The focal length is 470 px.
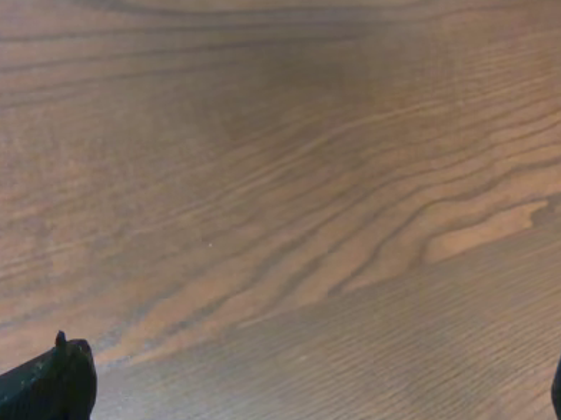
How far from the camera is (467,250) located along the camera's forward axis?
1.160 feet

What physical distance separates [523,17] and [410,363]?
33.0cm

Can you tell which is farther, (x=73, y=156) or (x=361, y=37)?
(x=361, y=37)

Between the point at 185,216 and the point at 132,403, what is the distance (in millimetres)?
126

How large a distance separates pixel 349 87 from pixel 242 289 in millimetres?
180

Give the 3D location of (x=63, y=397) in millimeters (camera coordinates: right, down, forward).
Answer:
(-40, 35, 89)

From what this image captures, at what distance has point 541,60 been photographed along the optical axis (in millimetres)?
403

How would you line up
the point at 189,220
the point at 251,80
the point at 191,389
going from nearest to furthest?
the point at 191,389
the point at 189,220
the point at 251,80

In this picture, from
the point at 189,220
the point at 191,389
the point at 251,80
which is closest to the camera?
the point at 191,389

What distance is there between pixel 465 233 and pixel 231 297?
0.188m

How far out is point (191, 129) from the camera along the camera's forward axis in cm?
34.9

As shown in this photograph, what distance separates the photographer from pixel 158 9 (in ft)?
1.203

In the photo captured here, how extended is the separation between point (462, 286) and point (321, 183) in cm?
13.5

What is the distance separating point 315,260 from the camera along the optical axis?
338mm

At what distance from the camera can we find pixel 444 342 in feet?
1.102

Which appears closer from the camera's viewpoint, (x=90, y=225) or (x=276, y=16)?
(x=90, y=225)

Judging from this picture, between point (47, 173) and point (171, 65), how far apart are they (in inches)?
4.60

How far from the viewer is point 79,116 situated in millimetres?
342

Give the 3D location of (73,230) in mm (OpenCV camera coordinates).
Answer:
(-138, 14, 325)

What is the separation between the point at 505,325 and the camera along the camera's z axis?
13.57 inches

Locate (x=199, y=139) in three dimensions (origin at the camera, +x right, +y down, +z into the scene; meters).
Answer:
(-0.058, -0.052, 0.348)

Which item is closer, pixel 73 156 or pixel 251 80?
pixel 73 156

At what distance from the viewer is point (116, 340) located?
31.3 centimetres
